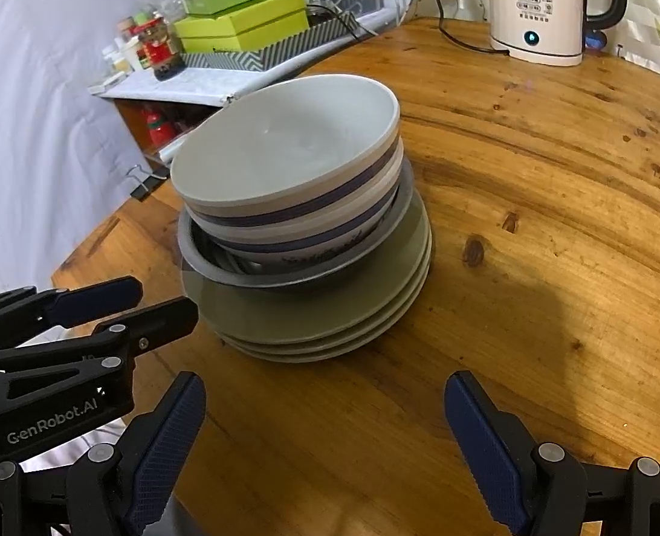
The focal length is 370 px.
In this image, the depth of pixel [383, 413] is roughly 17 centimetres.
From the lens, pixel [213, 371] is about 20 centimetres away.
Of the pair pixel [171, 523] and pixel [538, 432], the one farther out is pixel [171, 523].
